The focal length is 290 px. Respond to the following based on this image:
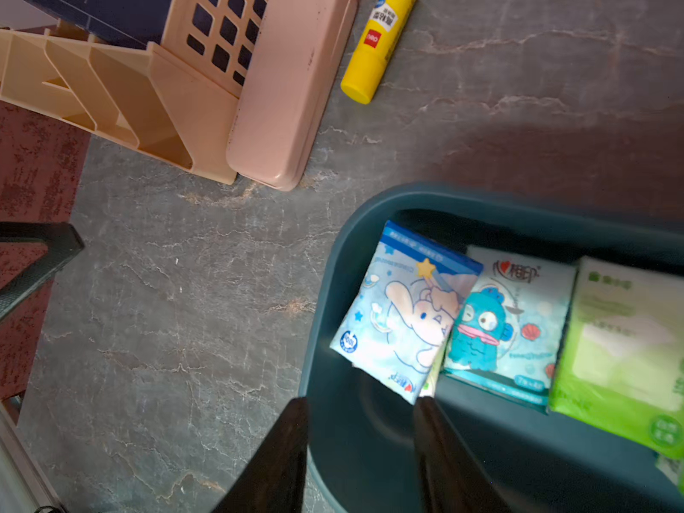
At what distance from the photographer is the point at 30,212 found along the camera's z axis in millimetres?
439

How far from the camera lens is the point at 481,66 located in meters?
0.188

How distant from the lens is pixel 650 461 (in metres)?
0.140

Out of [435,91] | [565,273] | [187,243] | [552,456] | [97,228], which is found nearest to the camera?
[565,273]

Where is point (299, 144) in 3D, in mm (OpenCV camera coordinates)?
(-33, -82, 227)

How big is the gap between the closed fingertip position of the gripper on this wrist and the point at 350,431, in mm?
99

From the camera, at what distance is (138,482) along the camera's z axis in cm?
32.7

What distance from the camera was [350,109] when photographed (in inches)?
9.10

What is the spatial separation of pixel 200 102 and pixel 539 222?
9.54 inches

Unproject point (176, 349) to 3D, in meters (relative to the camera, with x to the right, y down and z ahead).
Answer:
(-0.171, 0.090, 0.310)

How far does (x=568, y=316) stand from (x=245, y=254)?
0.806ft

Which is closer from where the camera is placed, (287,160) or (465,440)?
(465,440)

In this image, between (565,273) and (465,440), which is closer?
(565,273)

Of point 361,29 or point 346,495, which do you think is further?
point 361,29

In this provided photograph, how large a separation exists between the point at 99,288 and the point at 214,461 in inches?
10.07

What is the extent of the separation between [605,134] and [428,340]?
0.498ft

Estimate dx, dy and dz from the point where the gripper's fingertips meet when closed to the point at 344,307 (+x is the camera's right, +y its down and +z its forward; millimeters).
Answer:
(-4, -22, 71)

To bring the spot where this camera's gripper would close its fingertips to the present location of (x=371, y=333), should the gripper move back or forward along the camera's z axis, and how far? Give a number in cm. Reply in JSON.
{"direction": "forward", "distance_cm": 5.3}

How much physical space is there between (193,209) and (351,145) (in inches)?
7.25

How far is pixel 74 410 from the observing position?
39.0 cm

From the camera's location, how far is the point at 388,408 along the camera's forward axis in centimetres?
20.0

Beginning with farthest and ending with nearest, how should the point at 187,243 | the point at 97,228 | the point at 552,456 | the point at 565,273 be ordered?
the point at 97,228 → the point at 187,243 → the point at 552,456 → the point at 565,273

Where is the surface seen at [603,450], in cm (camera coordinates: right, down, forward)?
(14.1, 9.7, 14.9)

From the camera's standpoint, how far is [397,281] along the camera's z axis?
14.5 cm

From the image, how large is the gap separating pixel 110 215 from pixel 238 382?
27.3 centimetres

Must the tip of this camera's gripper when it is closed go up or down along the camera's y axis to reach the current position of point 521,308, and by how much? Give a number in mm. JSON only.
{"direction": "up", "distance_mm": 24}

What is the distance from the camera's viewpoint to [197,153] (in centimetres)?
23.7
